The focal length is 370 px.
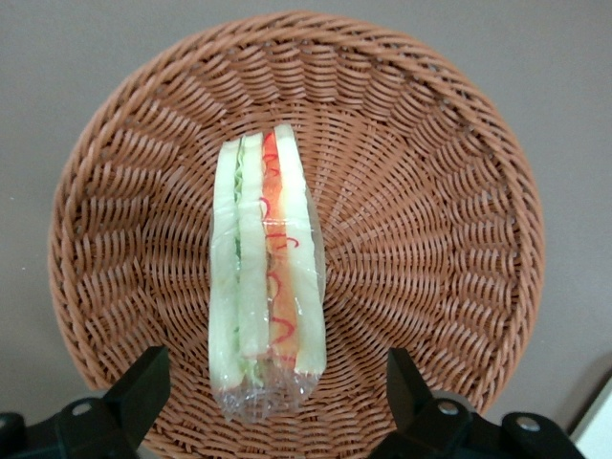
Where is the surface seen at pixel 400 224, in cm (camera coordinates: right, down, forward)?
(6.3, -0.7, 25.5)

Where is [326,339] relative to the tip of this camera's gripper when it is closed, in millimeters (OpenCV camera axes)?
(25, 24, 106)

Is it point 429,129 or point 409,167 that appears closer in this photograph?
point 429,129

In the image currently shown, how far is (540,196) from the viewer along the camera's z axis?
10.82 inches

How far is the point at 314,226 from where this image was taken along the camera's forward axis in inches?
7.81

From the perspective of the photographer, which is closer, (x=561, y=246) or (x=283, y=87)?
(x=283, y=87)

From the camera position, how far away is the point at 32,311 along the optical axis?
10.73 inches

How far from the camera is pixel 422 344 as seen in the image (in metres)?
0.272

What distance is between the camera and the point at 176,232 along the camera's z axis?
0.253 meters

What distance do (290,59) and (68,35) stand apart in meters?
0.156

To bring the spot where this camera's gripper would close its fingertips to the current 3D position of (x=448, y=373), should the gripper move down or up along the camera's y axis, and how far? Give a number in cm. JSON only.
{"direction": "down", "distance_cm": 4.2}

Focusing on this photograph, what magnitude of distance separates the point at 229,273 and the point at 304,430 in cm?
15.8

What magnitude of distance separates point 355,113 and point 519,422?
0.201m

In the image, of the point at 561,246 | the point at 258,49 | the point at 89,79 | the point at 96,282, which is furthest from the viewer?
the point at 561,246

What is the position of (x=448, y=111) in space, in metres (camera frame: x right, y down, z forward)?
(0.080, -0.070, 0.211)

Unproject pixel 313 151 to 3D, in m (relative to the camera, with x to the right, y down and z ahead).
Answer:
(0.003, -0.055, 0.247)

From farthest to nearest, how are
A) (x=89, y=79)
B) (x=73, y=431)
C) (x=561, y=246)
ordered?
(x=561, y=246) → (x=89, y=79) → (x=73, y=431)

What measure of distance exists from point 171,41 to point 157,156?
0.081 metres

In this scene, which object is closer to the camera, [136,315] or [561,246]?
[136,315]

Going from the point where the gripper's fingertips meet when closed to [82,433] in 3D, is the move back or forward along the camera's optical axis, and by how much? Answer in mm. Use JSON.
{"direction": "back", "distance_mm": 69}

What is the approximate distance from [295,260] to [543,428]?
109 millimetres

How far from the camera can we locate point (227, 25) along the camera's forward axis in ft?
0.643

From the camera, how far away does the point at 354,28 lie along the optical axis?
198 mm

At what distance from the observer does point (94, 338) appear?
0.226 m

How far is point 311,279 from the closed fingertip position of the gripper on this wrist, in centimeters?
3.5

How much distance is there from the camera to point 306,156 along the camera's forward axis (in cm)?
24.7

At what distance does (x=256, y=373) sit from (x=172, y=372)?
139 mm
